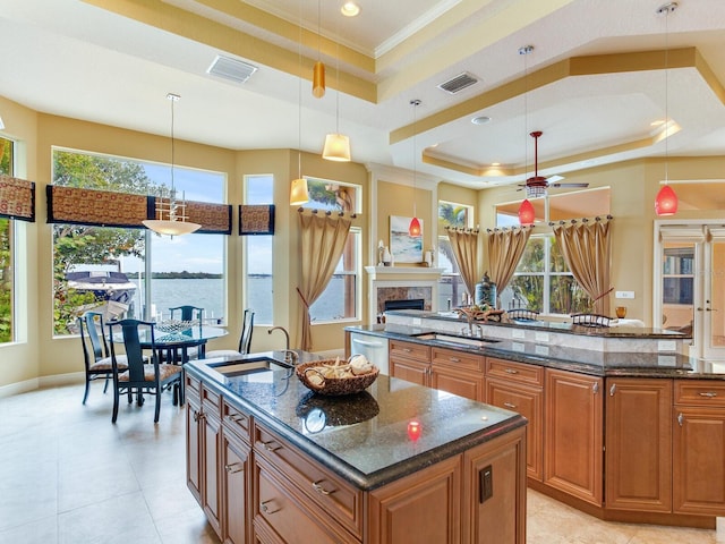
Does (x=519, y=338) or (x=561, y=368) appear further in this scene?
(x=519, y=338)

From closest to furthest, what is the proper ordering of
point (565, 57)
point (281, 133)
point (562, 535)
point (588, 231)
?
point (562, 535) → point (565, 57) → point (281, 133) → point (588, 231)

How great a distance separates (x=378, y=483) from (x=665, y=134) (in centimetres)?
637

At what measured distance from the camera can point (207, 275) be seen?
20.5 feet

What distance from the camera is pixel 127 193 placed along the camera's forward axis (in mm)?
5531

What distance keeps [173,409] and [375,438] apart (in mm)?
3792

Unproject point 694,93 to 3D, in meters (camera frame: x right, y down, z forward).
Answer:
(3.31, -1.77, 3.85)

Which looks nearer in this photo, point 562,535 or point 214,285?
point 562,535

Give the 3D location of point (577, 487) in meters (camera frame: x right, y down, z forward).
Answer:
(1.40, 1.41, 2.53)

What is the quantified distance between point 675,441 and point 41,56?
19.3 ft

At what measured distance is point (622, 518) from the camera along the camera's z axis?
243 centimetres

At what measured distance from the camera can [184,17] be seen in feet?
9.74

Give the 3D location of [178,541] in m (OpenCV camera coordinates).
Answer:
(-1.07, 1.56, 2.24)

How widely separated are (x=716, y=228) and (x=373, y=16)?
21.2 feet

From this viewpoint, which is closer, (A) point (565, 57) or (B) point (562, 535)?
(B) point (562, 535)

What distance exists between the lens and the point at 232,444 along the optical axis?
1863mm

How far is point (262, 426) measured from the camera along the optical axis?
162 cm

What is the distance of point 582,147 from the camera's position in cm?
632

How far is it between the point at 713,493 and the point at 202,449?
120 inches

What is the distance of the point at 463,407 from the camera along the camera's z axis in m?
1.69

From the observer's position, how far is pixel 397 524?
1.15m

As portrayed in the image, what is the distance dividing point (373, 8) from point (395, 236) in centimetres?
451

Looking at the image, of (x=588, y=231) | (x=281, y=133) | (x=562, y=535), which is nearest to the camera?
(x=562, y=535)
